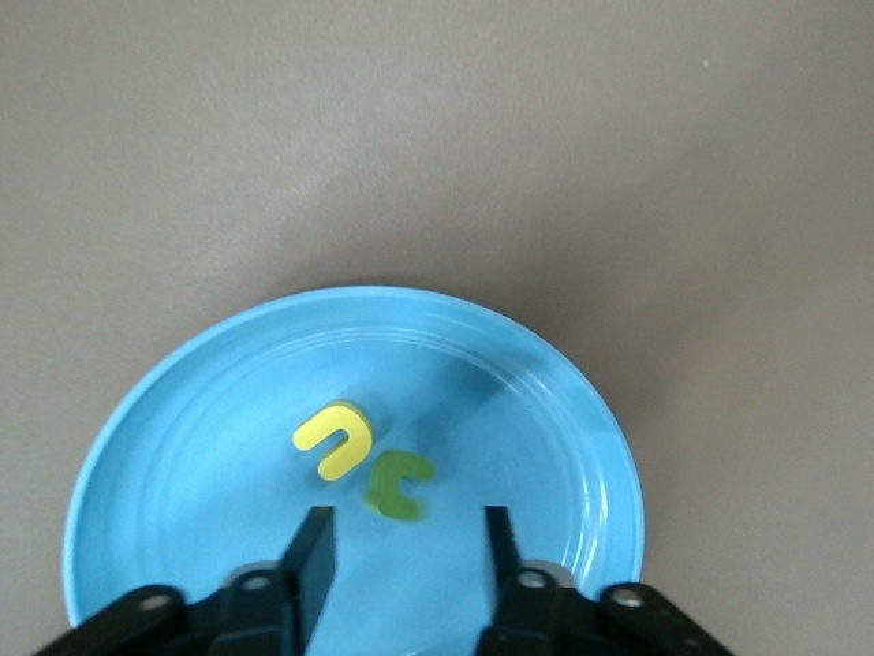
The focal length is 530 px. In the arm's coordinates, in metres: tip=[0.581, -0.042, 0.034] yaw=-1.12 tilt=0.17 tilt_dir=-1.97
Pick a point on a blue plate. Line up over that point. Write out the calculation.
Blue plate: at (195, 488)
Where the gripper would land: (403, 487)
Error right in the image ≈ -0.073 m
Error up in the image ≈ 0.005 m
Image right, in the arm's axes = (cos(yaw), sin(yaw)) = (cos(-1.12), sin(-1.12)) = (0.436, -0.900)
Image up, in the arm's axes = (-sin(yaw), cos(yaw)) = (0.900, 0.436)
Move = error right × image right + error up × image up = -0.073 × (0.436, -0.900) + 0.005 × (0.900, 0.436) = (-0.027, 0.068) m
New position = tip + move = (0.581, -0.042) + (-0.027, 0.068) = (0.554, 0.026) m
Length of the move = √((-0.027)² + 0.068²) = 0.073 m
Lined up before moving (within 0.02 m)? 0.073 ≥ 0.02, so no
